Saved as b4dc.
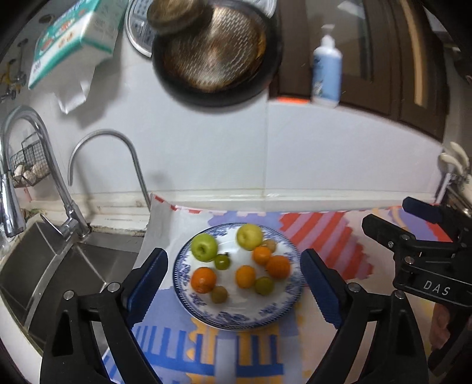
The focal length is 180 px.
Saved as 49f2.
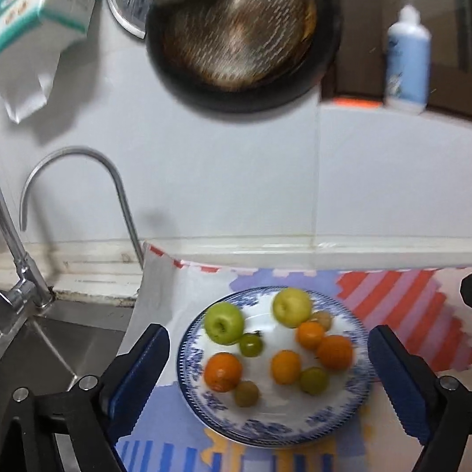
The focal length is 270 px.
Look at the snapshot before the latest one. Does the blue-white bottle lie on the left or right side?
right
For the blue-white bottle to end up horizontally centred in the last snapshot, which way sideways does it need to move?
left
